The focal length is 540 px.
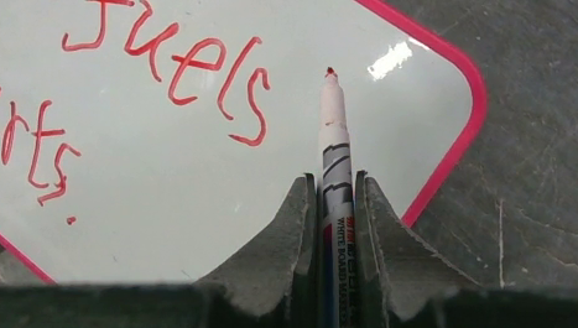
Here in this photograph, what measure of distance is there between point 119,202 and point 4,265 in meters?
0.147

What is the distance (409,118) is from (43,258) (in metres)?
0.275

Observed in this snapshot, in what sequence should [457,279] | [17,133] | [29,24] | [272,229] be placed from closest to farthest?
[457,279]
[272,229]
[29,24]
[17,133]

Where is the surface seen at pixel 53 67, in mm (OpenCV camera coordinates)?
(-135, -56, 321)

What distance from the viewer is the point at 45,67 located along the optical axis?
32.5cm

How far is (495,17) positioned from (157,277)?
33.8 cm

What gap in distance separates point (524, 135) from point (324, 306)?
35.0cm

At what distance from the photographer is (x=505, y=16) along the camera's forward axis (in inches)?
17.30

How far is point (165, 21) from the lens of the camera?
275 mm

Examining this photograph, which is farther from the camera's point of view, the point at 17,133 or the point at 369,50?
the point at 17,133

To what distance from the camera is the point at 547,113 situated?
414 millimetres

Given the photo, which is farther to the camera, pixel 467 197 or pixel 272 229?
pixel 467 197

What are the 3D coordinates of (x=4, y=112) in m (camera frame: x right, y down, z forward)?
(-0.178, -0.034, 0.354)

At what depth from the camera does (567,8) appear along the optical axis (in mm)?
437

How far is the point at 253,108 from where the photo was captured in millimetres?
266

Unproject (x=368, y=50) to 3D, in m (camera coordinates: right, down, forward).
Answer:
(0.035, -0.050, 0.230)

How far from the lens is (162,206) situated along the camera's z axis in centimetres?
31.5

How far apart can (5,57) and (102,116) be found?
0.258 ft

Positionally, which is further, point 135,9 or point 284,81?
point 135,9

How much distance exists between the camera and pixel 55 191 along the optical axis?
13.94 inches

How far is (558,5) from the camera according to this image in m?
0.438

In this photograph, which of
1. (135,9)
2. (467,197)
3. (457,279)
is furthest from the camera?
(467,197)

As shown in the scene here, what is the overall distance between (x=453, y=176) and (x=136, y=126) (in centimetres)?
23.7
